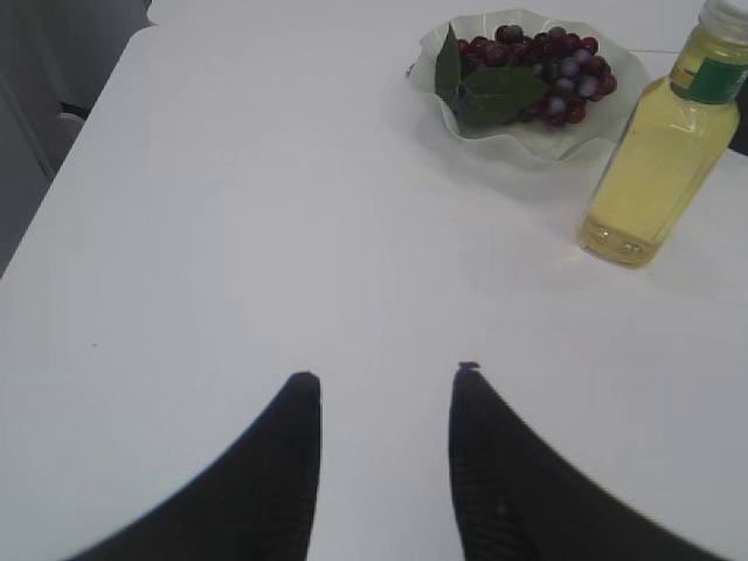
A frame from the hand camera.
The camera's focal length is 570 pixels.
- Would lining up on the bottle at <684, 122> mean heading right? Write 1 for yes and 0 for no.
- 1
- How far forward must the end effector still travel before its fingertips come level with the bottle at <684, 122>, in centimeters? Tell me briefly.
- Estimated 26.0 cm.
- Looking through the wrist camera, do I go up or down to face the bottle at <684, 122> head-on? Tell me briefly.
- Up, toward the bottle at <684, 122>.
